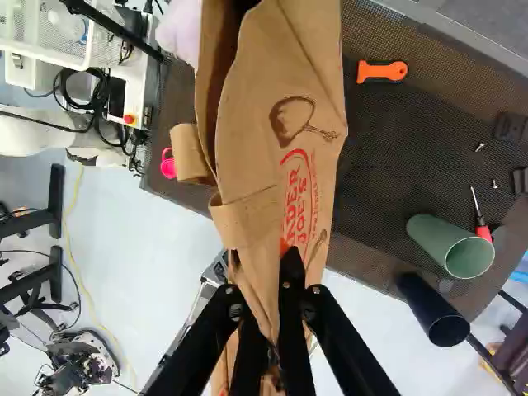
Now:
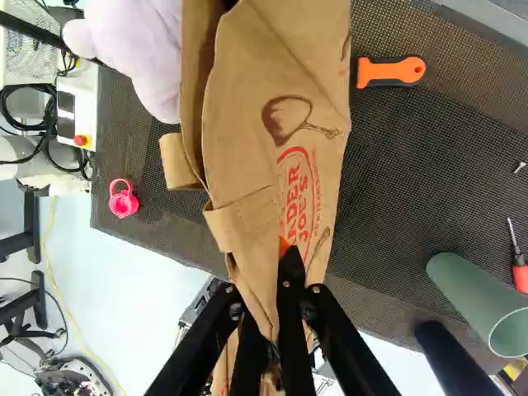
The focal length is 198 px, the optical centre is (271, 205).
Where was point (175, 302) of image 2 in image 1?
[185, 278]
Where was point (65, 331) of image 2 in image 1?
[78, 304]
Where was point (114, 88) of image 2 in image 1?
[171, 76]
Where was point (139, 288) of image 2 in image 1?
[153, 264]
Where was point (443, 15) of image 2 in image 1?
[423, 30]
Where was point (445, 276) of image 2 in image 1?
[419, 228]
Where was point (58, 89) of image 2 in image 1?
[111, 75]
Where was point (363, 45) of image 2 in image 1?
[362, 51]
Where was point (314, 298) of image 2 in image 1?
on the gripper
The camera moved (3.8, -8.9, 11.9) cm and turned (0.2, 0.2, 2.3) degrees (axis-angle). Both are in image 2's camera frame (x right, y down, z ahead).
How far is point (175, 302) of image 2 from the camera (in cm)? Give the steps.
Same point in image 1: (185, 278)
Lens distortion: small
With the camera's turn undone = (185, 278) rotated by (-0.2, -0.2, -2.3) degrees = (187, 282)
Shift in y = 282 - 302 = -20 px
Pixels from centre = 282 - 205 = 77 px
Depth = (focal length * move down - pixels from centre * move ahead) / shift = (198 * (-8.9) - 77 * 11.9) / (-20) = (-1762.2 - 916.3) / (-20) = -2678.5 / (-20) = 133.9 cm
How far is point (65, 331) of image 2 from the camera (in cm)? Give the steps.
Same point in image 1: (78, 304)
Lens distortion: too large to triangulate
Depth by eye: about 153.9 cm
